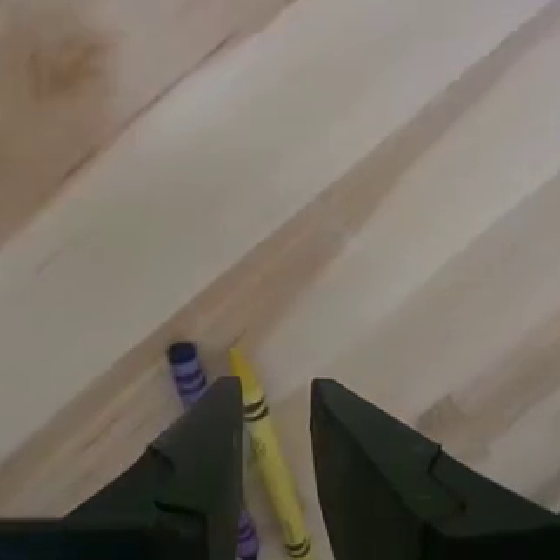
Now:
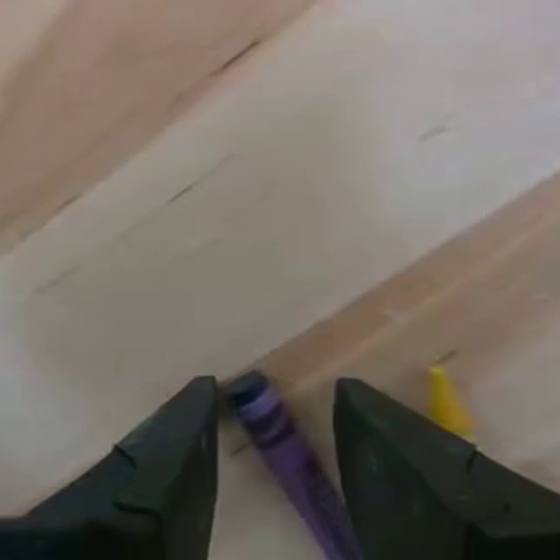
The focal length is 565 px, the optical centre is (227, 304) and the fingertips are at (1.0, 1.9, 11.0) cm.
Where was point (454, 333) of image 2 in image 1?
[242, 321]
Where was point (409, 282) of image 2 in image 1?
[209, 295]
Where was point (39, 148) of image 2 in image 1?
out of view
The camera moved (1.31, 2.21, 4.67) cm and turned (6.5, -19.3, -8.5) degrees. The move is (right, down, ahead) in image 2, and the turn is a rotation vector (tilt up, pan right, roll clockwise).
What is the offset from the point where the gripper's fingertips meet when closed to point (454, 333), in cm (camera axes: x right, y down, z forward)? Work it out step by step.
Match in image 1: (242, 321)
Lens distortion: small
Without the rotation = (242, 321) rotated by (-6.5, 19.3, 8.5) degrees = (435, 407)
Disparity in y = 407 - 333 = 74 px
Pixels from centre = 407 - 304 = 103 px
Depth = (focal length · move down - pixels from centre · move ahead) / disparity = (565 · 2.21 - 103 · 4.67) / 74 = (1248.65 - 481.01) / 74 = 767.64 / 74 = 10.4 cm
Right of the camera = (x - centre x) · depth / focal length = (454 - 227) · 10.4 / 565 = 4.2 cm
Down from the camera = (y - centre y) · depth / focal length = (333 - 304) · 10.4 / 565 = 0.5 cm
Offset = (right, down, depth) - fingertips = (4.2, 0.5, 10.4) - (1.0, 1.9, 11.0) = (3.2, -1.4, -0.6) cm
Would closing now pinch that exact spot? maybe
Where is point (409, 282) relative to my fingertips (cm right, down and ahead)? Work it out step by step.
Match in image 1: (209, 295)
Lens distortion: small
Without the rotation = (209, 295) rotated by (-6.5, 19.3, 8.5) degrees = (401, 373)
Disparity in y = 373 - 282 = 91 px
Pixels from centre = 373 - 304 = 69 px
Depth = (focal length · move down - pixels from centre · move ahead) / disparity = (565 · 2.21 - 69 · 4.67) / 91 = (1248.65 - 322.23) / 91 = 926.42 / 91 = 10.2 cm
Right of the camera = (x - centre x) · depth / focal length = (409 - 227) · 10.2 / 565 = 3.3 cm
Down from the camera = (y - centre y) · depth / focal length = (282 - 304) · 10.2 / 565 = -0.4 cm
Offset = (right, down, depth) - fingertips = (3.3, -0.4, 10.2) - (1.0, 1.9, 11.0) = (2.3, -2.3, -0.8) cm
Would closing now pinch that exact spot? no
